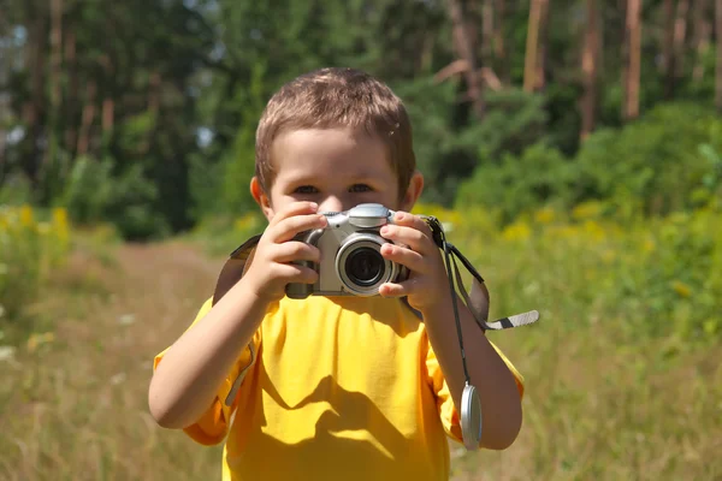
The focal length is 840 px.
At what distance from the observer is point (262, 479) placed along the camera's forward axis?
4.77ft

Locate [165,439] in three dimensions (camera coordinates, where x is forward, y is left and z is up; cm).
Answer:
(286, 67, -68)

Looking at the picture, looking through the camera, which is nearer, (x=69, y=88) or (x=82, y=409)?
(x=82, y=409)

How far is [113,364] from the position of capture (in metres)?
4.03

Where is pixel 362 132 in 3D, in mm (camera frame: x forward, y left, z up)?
(1463, -3, 188)

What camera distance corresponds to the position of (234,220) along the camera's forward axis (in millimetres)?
21531

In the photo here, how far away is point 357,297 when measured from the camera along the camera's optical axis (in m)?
1.57

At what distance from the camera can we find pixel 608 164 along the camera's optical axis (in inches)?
501

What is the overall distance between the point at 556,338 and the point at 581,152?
10598mm

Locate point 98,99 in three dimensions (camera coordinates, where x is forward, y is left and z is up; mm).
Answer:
(29531, 9253, 4976)

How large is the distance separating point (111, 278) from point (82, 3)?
21551 mm

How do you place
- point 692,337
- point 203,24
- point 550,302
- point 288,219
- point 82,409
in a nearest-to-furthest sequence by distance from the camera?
point 288,219 → point 82,409 → point 692,337 → point 550,302 → point 203,24

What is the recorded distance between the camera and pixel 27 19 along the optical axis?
26.5 metres

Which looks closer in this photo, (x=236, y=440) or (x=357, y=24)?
(x=236, y=440)

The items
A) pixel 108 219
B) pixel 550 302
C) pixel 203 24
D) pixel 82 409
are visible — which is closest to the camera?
pixel 82 409

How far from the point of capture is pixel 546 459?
2.64 meters

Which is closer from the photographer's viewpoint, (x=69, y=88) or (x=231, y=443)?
(x=231, y=443)

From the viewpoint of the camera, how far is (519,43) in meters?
23.7

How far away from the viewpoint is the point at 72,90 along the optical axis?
27500 mm

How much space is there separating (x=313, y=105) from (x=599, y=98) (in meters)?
22.9

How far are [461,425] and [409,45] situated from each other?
25508mm

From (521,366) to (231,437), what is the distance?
2.16 m

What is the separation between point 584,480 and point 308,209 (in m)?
1.55
